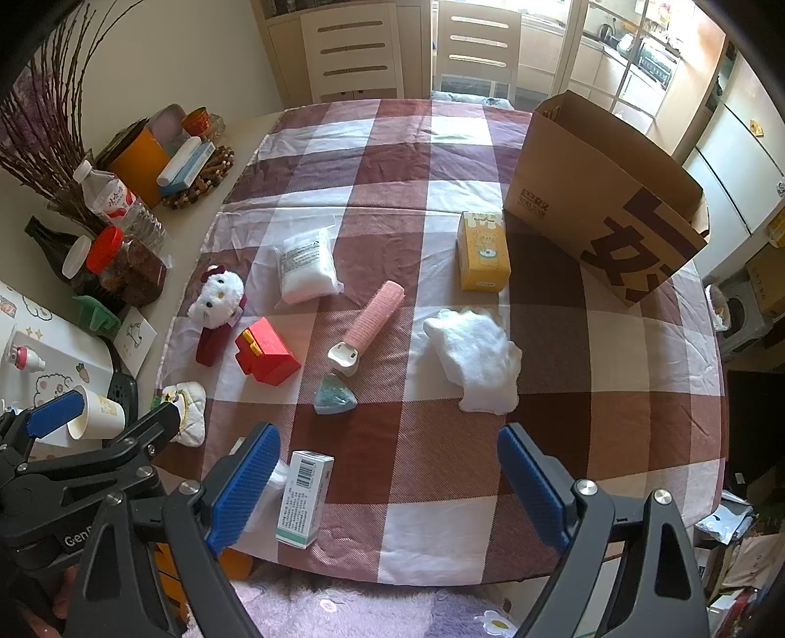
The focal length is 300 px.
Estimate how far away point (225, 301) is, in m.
0.298
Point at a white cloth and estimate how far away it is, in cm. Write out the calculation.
Position in the image: (478, 360)
Edge pixels: (458, 311), (506, 413)
Size in pixels = sqrt((506 - 458)**2 + (413 - 311)**2) = 113 px
Actual size ~ 10.9 cm
Depth = focal length * actual size / size in pixels = 300 * 10.9 / 113 = 28.9 cm
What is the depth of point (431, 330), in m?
0.293
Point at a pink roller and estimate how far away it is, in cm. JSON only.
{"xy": [368, 326], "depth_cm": 29.6}
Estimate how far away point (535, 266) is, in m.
0.335
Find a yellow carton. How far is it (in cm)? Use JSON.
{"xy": [482, 251], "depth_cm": 29.4}
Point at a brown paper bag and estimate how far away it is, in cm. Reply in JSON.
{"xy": [603, 196], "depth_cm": 22.4}
